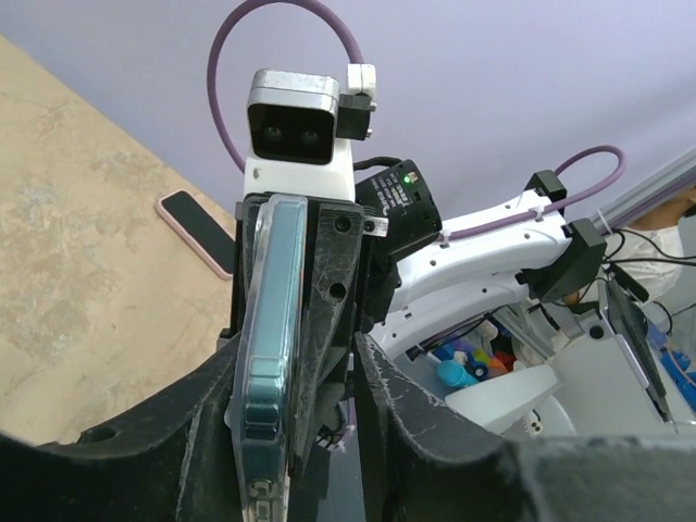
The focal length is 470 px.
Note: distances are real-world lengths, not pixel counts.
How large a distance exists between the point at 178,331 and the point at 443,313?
31.4 cm

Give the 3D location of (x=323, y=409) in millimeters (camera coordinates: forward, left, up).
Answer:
(235, 13, -75)

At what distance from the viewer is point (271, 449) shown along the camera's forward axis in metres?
0.098

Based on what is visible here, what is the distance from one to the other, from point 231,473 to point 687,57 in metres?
0.778

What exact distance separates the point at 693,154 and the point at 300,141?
0.700m

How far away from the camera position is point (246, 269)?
0.744ft

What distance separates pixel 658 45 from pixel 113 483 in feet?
2.575

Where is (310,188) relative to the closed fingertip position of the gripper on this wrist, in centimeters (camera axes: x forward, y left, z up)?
(9.0, 0.6, 6.2)

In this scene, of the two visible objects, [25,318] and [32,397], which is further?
[25,318]

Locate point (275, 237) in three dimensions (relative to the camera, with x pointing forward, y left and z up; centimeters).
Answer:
(11.7, 1.8, 0.6)

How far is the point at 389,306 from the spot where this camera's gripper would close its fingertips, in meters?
0.264

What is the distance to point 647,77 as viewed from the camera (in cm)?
64.8

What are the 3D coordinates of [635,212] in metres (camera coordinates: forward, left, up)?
(0.728, -0.440, 0.074)

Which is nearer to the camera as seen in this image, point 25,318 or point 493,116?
point 25,318

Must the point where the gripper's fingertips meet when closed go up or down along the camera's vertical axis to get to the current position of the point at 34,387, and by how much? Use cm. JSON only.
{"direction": "down", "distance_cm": 8.8}

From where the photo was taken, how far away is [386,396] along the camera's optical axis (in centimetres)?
9.3

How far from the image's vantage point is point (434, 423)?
78 millimetres

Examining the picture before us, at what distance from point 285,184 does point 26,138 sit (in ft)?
1.643

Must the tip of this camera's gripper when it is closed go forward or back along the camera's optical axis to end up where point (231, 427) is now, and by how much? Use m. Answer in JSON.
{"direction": "back", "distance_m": 0.048}

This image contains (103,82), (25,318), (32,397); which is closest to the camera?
(32,397)

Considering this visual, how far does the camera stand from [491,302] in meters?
0.514

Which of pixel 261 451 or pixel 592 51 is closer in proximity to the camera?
pixel 261 451

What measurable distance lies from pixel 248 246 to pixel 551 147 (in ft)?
2.034

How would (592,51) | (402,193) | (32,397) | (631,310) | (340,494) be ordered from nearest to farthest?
(402,193) → (32,397) → (340,494) → (592,51) → (631,310)

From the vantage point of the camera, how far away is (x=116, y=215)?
59.5cm

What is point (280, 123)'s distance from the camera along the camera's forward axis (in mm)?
221

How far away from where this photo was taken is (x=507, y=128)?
69.5cm
